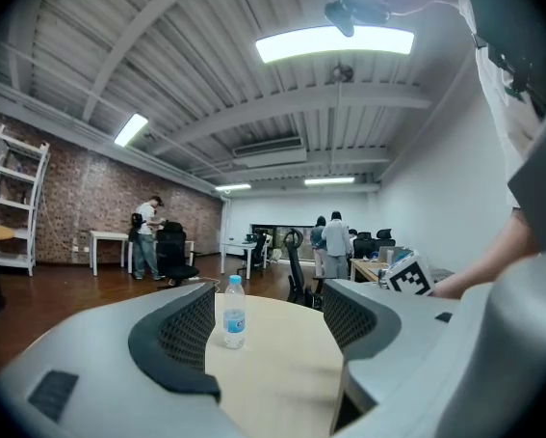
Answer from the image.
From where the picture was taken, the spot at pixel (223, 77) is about 4.5 feet away.
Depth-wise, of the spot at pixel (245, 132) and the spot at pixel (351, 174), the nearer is the spot at pixel (245, 132).
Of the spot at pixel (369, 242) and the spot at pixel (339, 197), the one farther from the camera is the spot at pixel (339, 197).
